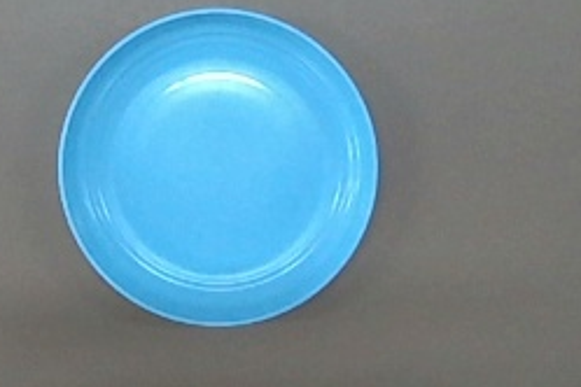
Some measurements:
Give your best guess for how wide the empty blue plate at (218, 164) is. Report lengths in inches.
Just about 7.8 inches.
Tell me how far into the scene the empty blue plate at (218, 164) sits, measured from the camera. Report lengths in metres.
About 0.578 metres.
